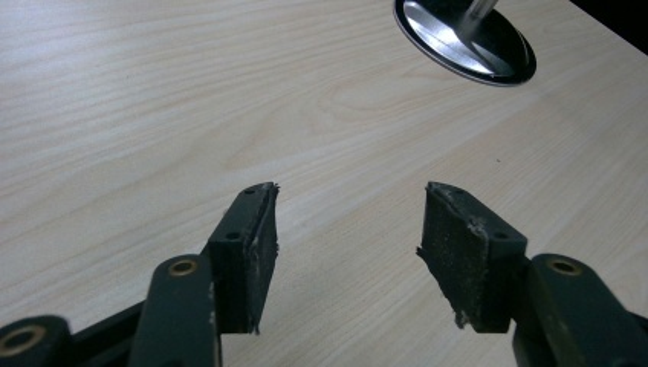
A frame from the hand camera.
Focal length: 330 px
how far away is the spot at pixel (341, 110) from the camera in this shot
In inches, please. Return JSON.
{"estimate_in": 8.5}
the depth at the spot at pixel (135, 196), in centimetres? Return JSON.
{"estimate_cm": 15.0}
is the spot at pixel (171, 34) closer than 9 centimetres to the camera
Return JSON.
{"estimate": false}
